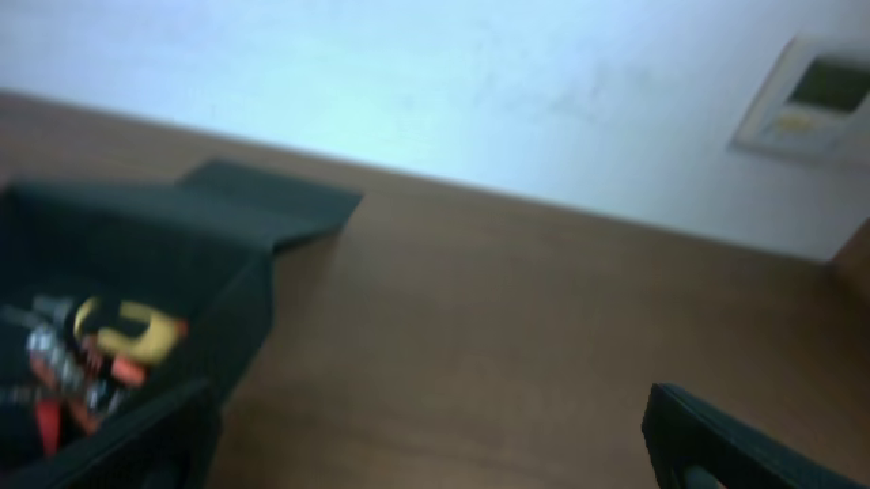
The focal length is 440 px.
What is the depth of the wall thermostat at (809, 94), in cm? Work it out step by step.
Physical size ≈ 14.0 cm
Edges: (801, 158), (816, 40)
Size in the image = √((816 - 801)² + (158 - 40)²) = 119 px
Distance = focal length · physical size / size in the image = 440 · 14.0 / 119 = 51.8 cm
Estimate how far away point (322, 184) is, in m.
0.561
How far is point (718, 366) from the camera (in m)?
0.411
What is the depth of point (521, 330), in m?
0.405
